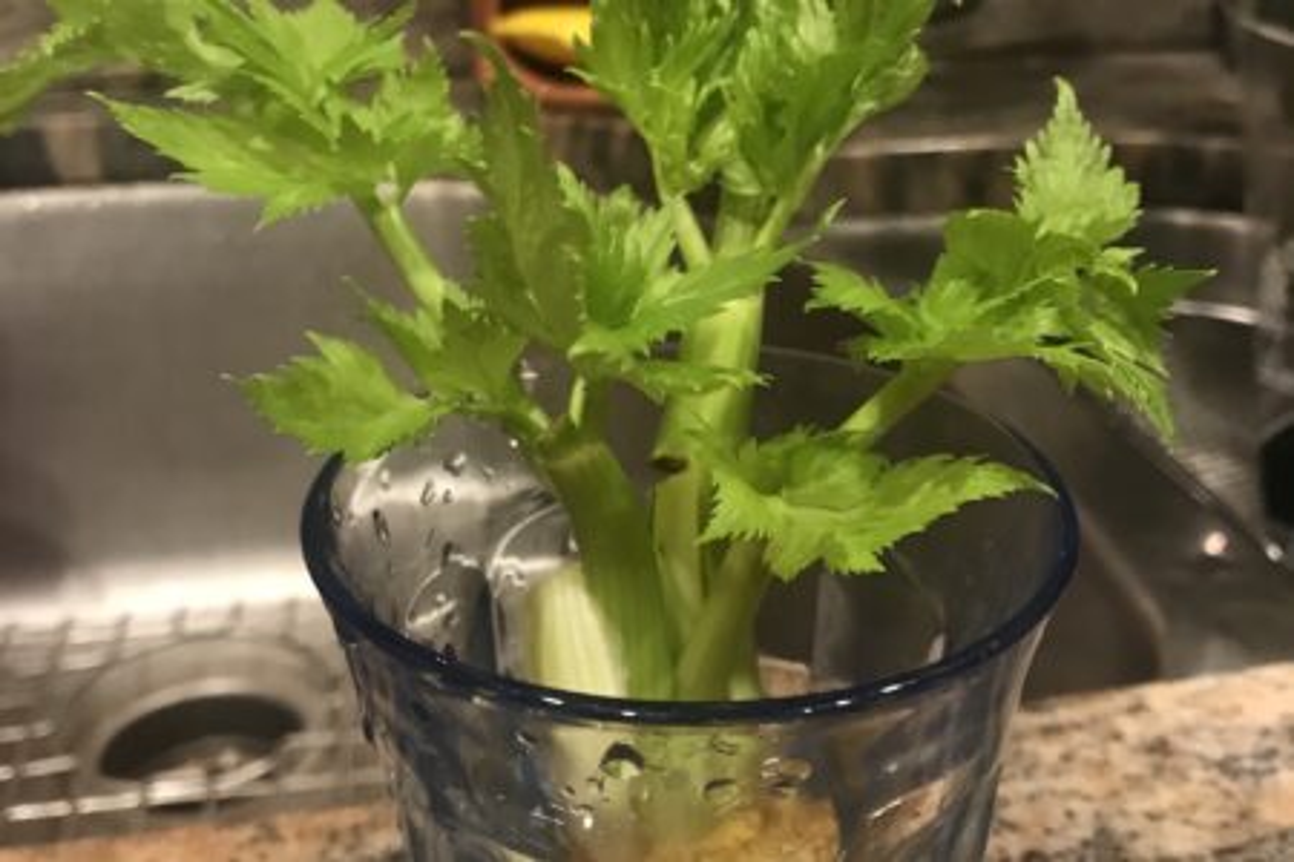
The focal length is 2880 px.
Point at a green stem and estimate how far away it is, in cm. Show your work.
Position in the image: (613, 555)
Opposite edges: (570, 423), (659, 696)
Size in the image = sqrt((659 - 570)^2 + (696 - 423)^2) = 287 px
Real size: about 3.5 cm
Distance = focal length * real size / size in the image = 2880 * 3.5 / 287 = 35.1 cm
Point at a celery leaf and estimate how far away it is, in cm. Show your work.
Position in the image: (1036, 283)
Opposite edges: (815, 303), (1206, 274)
Size in the image = sqrt((1206 - 815)^2 + (303 - 274)^2) = 392 px
Real size: about 4.6 cm
Distance = focal length * real size / size in the image = 2880 * 4.6 / 392 = 33.8 cm
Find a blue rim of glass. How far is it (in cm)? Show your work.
Position in the image: (682, 708)
Opposite edges: (343, 622), (1051, 610)
Size in the image = sqrt((1051 - 343)^2 + (622 - 610)^2) = 708 px
Real size: about 8.2 cm
Distance = focal length * real size / size in the image = 2880 * 8.2 / 708 = 33.4 cm
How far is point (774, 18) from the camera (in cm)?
34.6
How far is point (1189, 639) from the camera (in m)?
0.510
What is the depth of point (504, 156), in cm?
31.3
